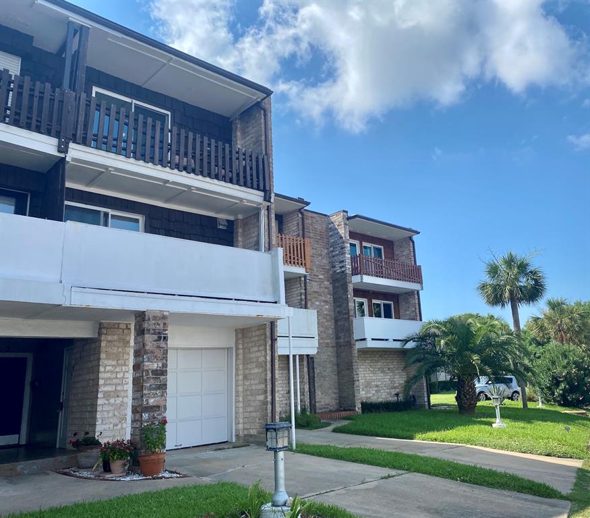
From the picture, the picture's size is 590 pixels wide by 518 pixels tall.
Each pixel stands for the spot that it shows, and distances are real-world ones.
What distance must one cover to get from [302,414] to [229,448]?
5682 mm

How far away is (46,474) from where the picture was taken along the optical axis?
833 centimetres

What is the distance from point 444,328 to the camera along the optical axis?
19203 mm

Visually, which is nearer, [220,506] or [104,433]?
[220,506]

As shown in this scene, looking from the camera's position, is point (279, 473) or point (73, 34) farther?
point (73, 34)

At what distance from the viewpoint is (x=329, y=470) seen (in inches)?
331

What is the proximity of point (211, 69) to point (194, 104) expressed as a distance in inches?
63.9

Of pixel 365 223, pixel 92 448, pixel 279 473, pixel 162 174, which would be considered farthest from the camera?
pixel 365 223

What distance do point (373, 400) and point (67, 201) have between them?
54.4 ft

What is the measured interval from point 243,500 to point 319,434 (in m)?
8.96

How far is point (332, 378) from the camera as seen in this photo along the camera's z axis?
67.5ft

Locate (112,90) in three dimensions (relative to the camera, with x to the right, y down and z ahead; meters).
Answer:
(-4.47, -4.13, 11.72)

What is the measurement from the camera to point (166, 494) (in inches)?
253

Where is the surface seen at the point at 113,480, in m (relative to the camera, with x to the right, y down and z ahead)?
(-2.88, 3.51, 7.56)

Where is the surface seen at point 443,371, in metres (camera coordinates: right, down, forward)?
(5.91, 4.47, 19.00)

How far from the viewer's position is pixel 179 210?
12.3 metres

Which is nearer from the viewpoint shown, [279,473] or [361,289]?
[279,473]

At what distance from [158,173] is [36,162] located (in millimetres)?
2359

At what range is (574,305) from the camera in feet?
87.9

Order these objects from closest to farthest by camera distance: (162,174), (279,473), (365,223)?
(279,473)
(162,174)
(365,223)

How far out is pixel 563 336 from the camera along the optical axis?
85.8 feet

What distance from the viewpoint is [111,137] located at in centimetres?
978

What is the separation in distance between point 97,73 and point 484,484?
11.9 m
